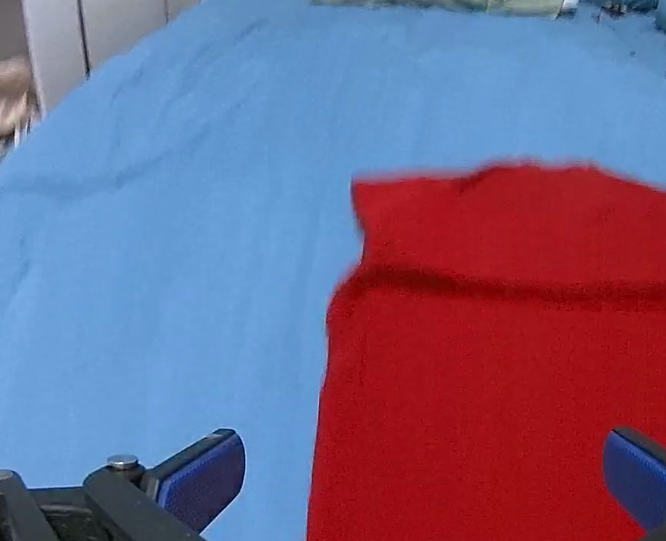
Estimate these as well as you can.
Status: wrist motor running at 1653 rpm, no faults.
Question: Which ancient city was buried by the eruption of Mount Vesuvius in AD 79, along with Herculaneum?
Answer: Pompeii

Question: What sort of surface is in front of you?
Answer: A surface covered in blue cloth

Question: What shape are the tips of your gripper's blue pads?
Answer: Rounded

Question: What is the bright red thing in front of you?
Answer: A piece of fabric, maybe a garment

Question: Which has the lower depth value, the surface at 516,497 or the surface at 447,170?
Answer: The surface at 516,497.

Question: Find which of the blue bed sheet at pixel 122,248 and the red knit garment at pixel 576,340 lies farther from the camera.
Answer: The blue bed sheet.

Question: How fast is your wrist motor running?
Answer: My wrist motor is running at 1653 rpm.

